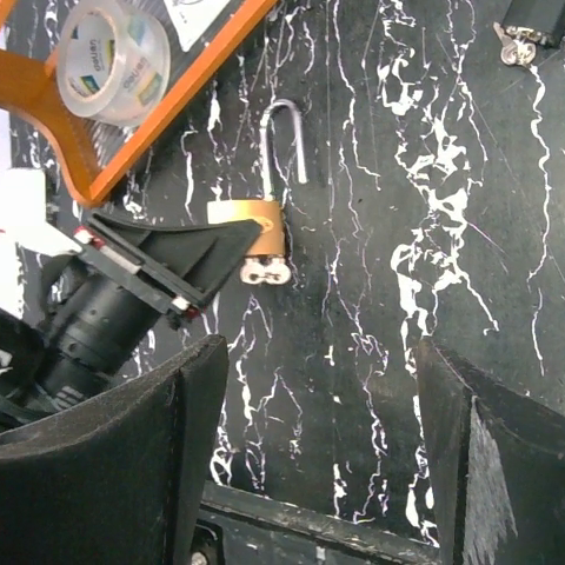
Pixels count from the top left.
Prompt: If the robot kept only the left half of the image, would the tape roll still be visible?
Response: yes

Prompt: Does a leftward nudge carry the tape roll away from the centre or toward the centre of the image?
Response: away from the centre

